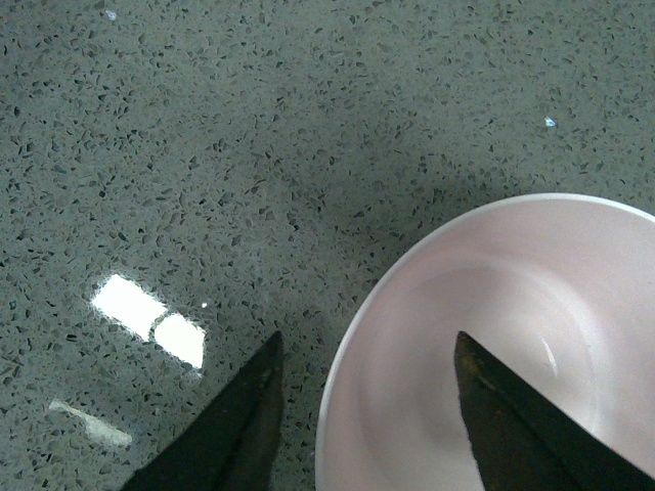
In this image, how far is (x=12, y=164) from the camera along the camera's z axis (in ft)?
0.426

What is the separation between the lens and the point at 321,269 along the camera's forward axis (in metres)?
0.135

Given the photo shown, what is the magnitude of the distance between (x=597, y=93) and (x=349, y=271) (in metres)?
0.114

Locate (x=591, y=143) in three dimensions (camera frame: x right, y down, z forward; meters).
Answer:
(0.095, -0.039, 0.146)

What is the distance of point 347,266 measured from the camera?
0.135 m

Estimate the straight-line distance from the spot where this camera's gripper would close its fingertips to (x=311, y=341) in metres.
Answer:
0.035

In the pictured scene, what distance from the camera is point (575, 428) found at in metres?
0.068

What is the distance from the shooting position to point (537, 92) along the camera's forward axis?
0.484 ft

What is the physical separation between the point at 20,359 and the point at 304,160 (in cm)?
10.8

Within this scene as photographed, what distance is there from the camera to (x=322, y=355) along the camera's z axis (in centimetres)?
13.1

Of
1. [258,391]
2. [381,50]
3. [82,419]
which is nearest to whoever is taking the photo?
[258,391]

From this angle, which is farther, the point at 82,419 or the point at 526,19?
the point at 526,19

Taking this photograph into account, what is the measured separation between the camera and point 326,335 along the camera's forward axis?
0.132 meters

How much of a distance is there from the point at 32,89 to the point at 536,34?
7.04 inches

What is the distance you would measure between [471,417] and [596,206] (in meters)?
0.056

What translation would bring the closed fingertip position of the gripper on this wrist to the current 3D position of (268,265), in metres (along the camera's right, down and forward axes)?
(-0.027, -0.018, 0.033)

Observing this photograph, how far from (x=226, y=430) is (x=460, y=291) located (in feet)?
0.295

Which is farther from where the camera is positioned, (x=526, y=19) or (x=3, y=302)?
(x=526, y=19)

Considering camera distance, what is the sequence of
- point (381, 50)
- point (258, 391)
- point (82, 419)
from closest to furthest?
1. point (258, 391)
2. point (82, 419)
3. point (381, 50)

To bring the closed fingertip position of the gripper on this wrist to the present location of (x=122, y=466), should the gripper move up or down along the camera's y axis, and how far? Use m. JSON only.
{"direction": "down", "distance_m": 0.042}

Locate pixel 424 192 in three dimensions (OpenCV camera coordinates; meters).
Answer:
(0.033, -0.020, 0.140)

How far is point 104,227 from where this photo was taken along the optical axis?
13.0 cm

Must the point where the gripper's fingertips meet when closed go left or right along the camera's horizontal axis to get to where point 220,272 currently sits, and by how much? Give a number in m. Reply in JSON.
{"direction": "left", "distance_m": 0.042}

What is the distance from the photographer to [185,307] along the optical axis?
5.08 inches

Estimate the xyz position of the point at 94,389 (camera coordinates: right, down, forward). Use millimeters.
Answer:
(-71, 42, 123)

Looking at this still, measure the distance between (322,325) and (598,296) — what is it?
88 mm

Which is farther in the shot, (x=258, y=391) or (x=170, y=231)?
(x=170, y=231)
